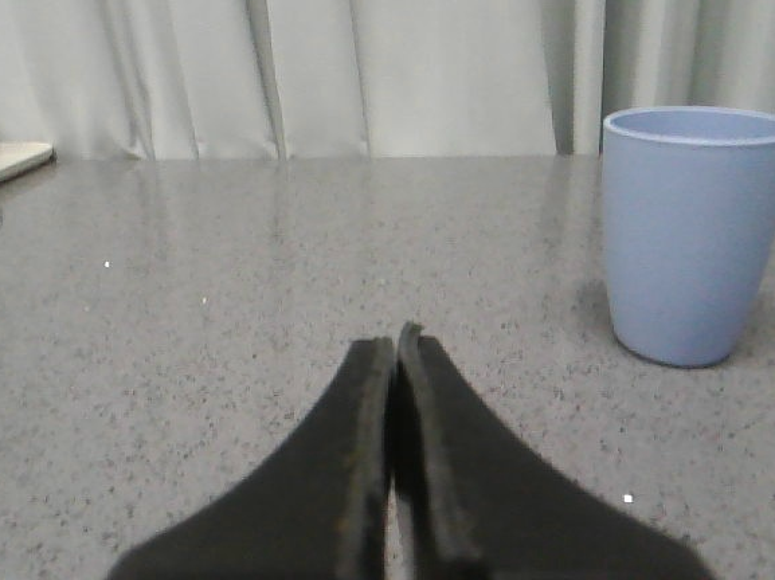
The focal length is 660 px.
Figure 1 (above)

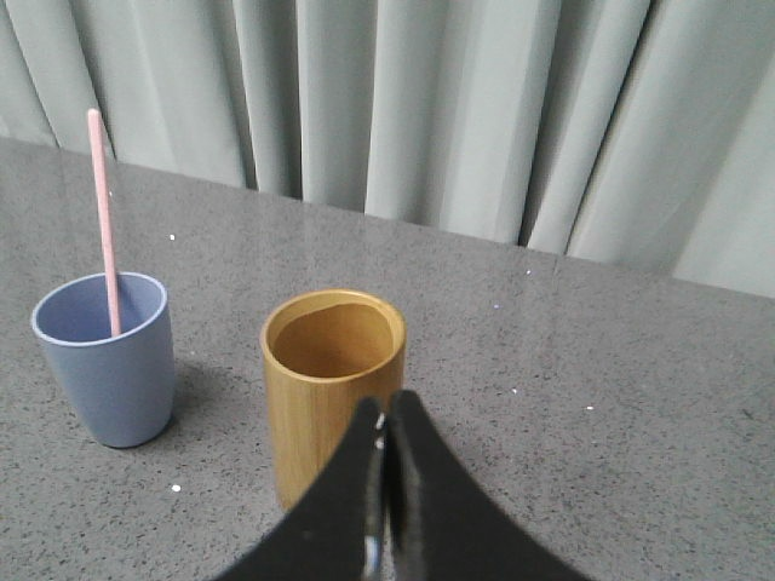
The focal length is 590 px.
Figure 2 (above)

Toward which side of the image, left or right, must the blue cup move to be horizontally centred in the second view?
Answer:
right
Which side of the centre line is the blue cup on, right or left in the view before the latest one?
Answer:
right
